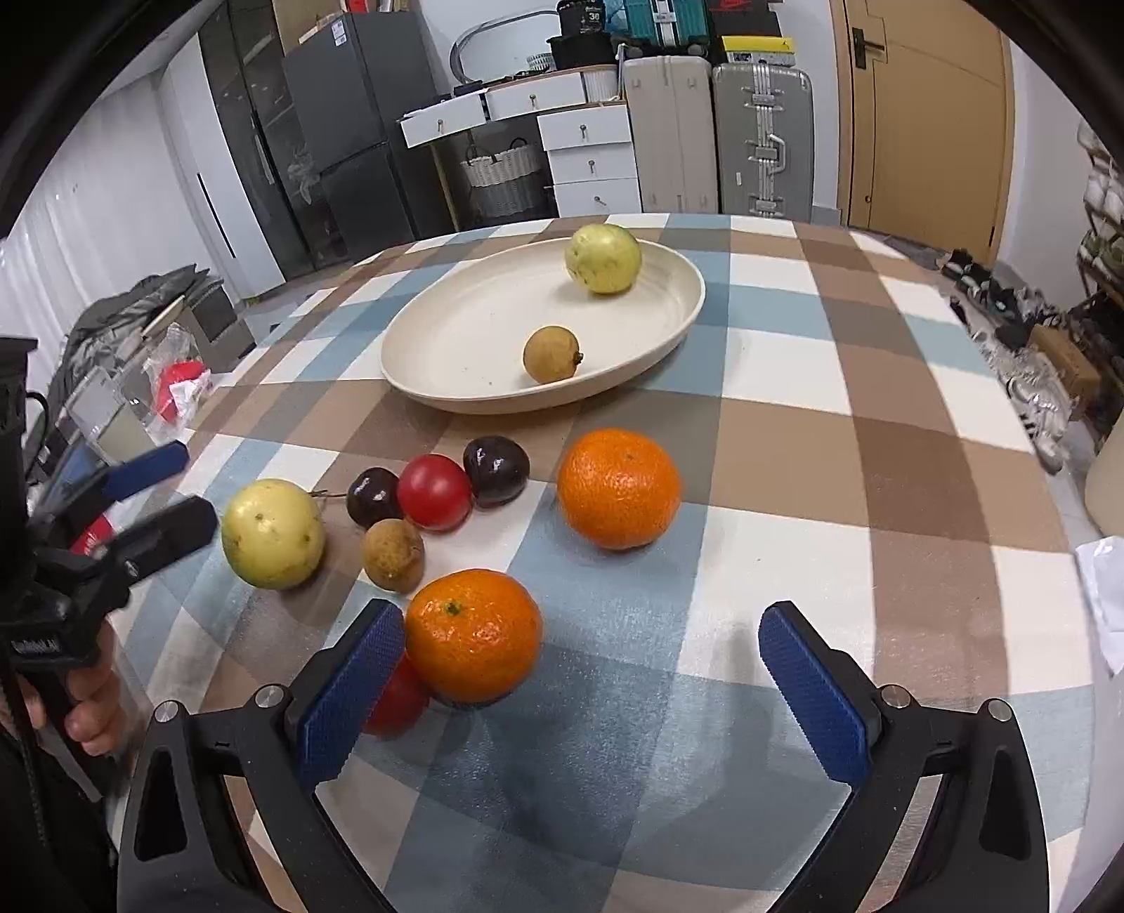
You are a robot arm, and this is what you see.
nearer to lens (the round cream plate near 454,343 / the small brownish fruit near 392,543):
The small brownish fruit.
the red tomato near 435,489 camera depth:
6.6 in.
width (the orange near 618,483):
1.7 in.
